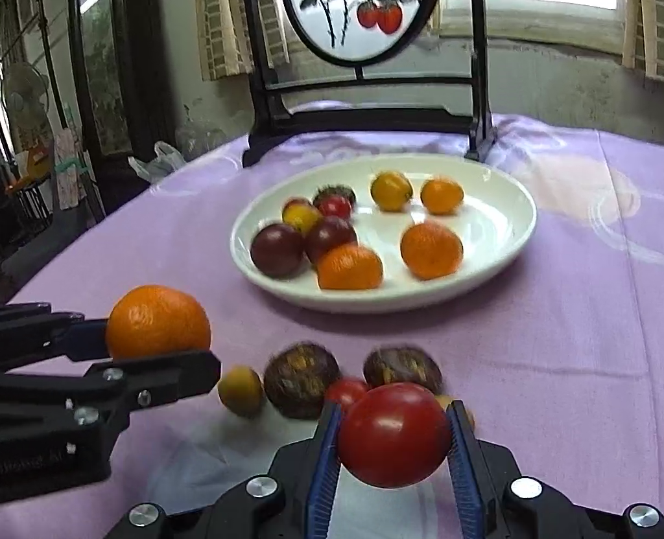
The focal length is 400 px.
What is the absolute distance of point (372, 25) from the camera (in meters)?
0.452

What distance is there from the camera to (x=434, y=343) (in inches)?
9.25

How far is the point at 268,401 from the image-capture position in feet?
0.732

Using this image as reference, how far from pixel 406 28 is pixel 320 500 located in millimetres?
487

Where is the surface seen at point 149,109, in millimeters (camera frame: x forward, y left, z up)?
(1436, 766, 663)

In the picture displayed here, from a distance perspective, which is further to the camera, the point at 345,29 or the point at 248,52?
the point at 248,52

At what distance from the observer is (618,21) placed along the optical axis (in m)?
0.679

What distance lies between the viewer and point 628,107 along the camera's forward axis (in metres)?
0.783

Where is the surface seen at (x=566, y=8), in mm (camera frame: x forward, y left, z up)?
(746, -563, 712)

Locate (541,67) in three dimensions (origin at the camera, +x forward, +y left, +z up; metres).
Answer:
(0.863, -0.527, 0.560)

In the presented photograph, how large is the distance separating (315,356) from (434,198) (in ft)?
0.641

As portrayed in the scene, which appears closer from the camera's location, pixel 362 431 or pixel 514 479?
pixel 514 479

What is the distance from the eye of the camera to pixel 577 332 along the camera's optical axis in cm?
21.6

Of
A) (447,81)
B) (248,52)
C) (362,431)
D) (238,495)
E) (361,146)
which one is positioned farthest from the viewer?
(248,52)

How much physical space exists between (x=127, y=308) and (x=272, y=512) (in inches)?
4.34

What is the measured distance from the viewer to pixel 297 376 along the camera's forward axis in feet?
0.676

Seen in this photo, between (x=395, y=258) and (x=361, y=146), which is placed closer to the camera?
(x=395, y=258)

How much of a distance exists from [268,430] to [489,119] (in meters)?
0.475

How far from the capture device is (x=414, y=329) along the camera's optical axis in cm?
24.8

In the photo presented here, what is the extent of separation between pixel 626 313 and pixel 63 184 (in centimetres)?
216.5

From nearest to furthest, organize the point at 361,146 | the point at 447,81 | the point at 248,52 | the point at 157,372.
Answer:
1. the point at 157,372
2. the point at 447,81
3. the point at 361,146
4. the point at 248,52

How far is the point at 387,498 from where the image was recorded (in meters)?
0.161

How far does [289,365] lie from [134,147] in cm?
161.6
